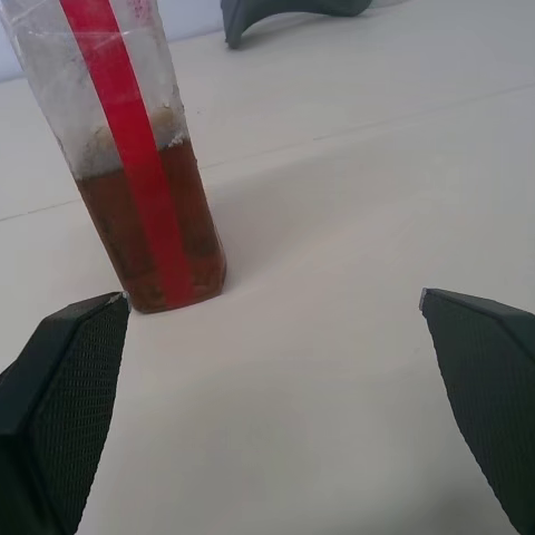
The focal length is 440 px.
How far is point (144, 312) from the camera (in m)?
0.186
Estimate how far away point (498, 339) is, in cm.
7.3
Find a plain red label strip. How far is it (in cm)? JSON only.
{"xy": [91, 19], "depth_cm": 13.3}
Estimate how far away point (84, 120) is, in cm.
14.8
